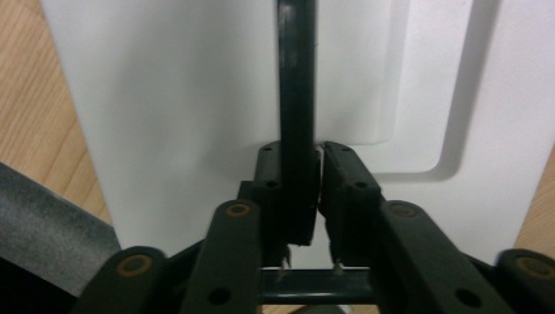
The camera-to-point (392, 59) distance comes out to 10 cm.
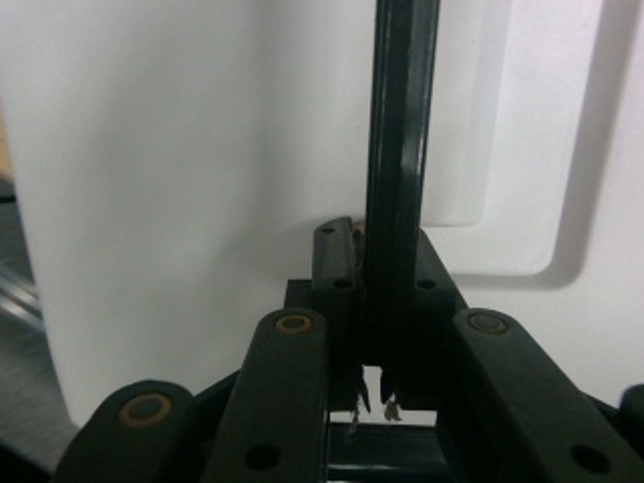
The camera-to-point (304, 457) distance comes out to 5 cm.
